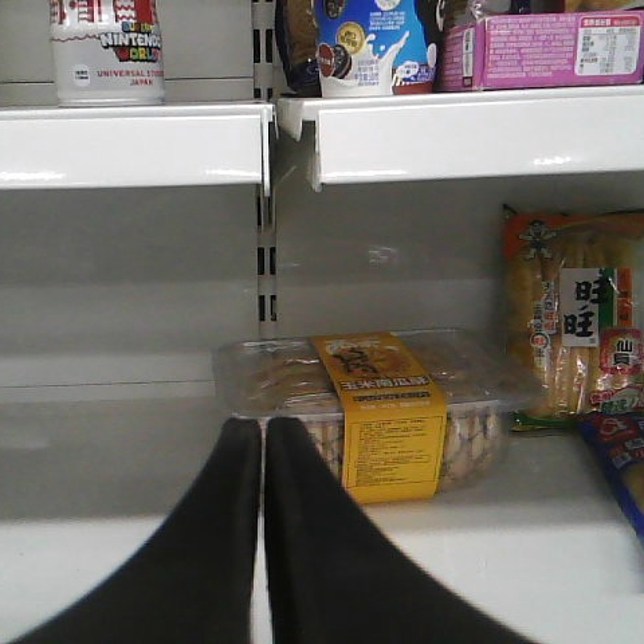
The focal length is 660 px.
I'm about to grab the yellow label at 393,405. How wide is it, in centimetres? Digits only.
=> 7.1
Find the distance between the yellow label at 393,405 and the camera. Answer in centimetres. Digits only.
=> 45.8
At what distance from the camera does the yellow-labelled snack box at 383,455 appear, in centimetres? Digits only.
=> 47.0
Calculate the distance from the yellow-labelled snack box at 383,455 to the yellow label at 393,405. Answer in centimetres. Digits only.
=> 3.9
